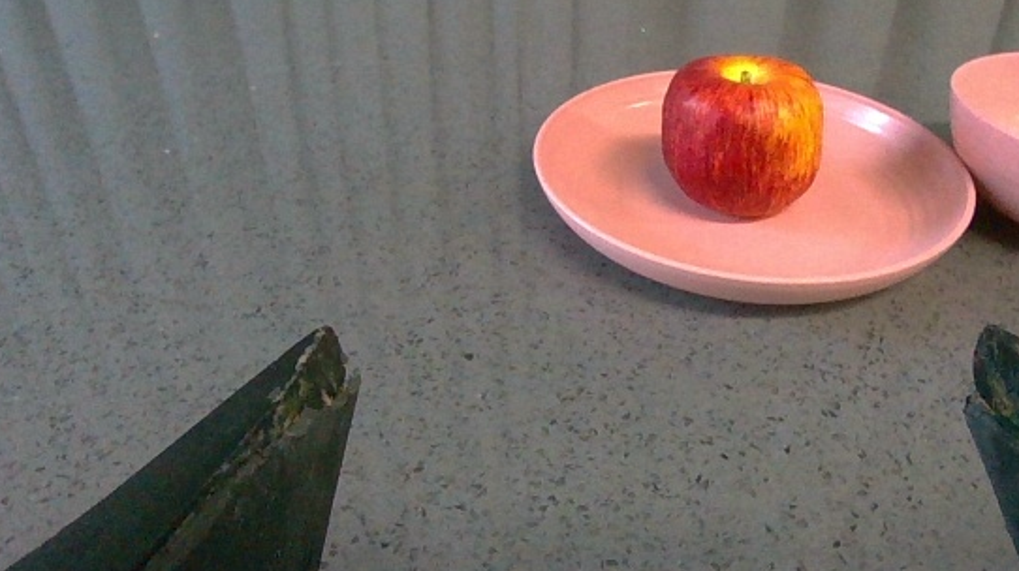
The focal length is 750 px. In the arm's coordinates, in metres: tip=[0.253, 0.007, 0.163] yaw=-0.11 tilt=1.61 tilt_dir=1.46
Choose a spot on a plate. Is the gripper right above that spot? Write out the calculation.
Plate: at (617, 190)
Spot straight below the gripper: below the picture
Gap right in the picture ~ 0.013 m
Gap up in the picture ~ 0.230 m
Picture right, in the arm's axes = (cos(yaw), sin(yaw)) = (cos(-0.11), sin(-0.11)) = (0.994, -0.110)
Picture up, in the arm's axes = (-sin(yaw), cos(yaw)) = (0.110, 0.994)
Move = gap right * picture right + gap up * picture up = 0.013 * (0.994, -0.110) + 0.230 * (0.110, 0.994) = (0.038, 0.227) m
Target = tip + move = (0.253, 0.007) + (0.038, 0.227) = (0.291, 0.234) m
Length of the move = sqrt(0.038**2 + 0.227**2) = 0.230 m
Lined up (within 0.02 m)? 0.230 >= 0.02, so no
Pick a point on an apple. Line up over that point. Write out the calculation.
Apple: at (743, 134)
Spot straight below the gripper: below the picture
Gap right in the picture ~ 0.059 m
Gap up in the picture ~ 0.190 m
Picture right, in the arm's axes = (cos(yaw), sin(yaw)) = (cos(-0.11), sin(-0.11)) = (0.994, -0.110)
Picture up, in the arm's axes = (-sin(yaw), cos(yaw)) = (0.110, 0.994)
Move = gap right * picture right + gap up * picture up = 0.059 * (0.994, -0.110) + 0.190 * (0.110, 0.994) = (0.080, 0.182) m
Target = tip + move = (0.253, 0.007) + (0.080, 0.182) = (0.333, 0.189) m
Length of the move = sqrt(0.080**2 + 0.182**2) = 0.199 m
Lined up already (within 0.02 m)? 0.199 >= 0.02, so no
